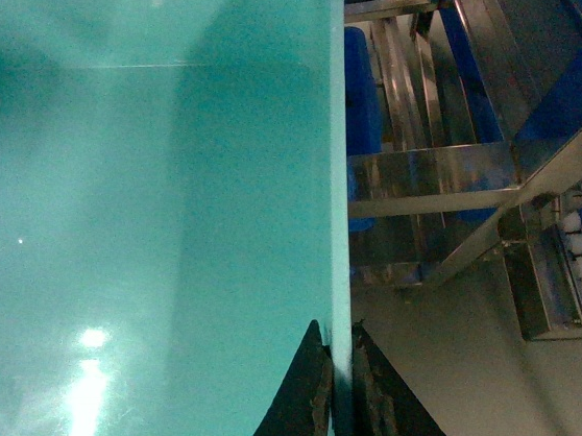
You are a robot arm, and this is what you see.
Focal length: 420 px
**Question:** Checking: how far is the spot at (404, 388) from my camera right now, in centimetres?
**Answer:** around 7.6 cm

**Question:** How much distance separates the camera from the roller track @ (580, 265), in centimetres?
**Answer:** around 61.9 cm

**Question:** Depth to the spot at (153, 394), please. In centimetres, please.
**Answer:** around 17.3 cm

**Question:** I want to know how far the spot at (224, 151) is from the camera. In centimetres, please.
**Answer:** around 21.2 cm

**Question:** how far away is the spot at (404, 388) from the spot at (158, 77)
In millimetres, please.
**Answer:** around 209 mm

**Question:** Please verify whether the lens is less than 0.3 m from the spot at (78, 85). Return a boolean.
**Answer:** true

